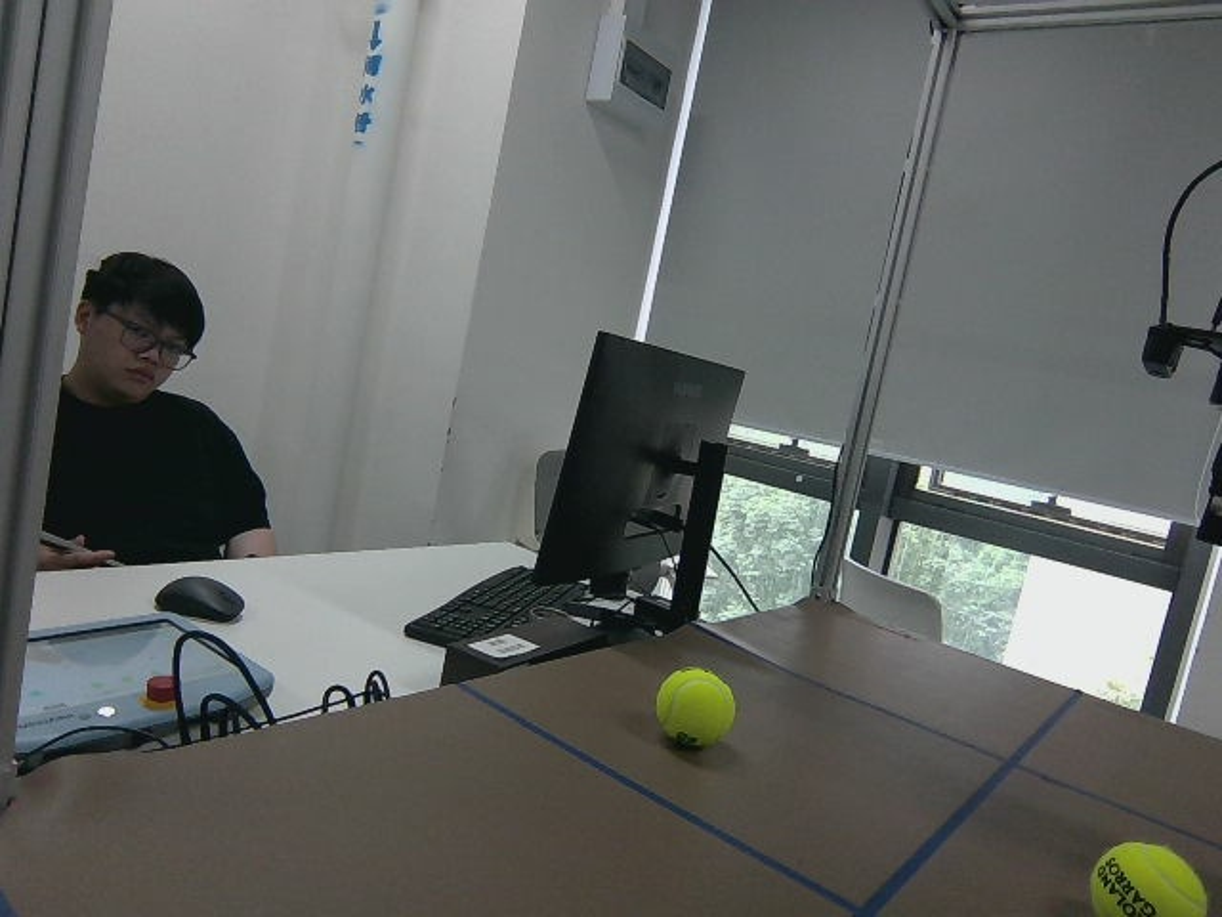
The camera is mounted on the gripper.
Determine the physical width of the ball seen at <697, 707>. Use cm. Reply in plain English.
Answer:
roughly 6.8 cm
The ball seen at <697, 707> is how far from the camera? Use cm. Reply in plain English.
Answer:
The ball seen at <697, 707> sits about 75.9 cm away.
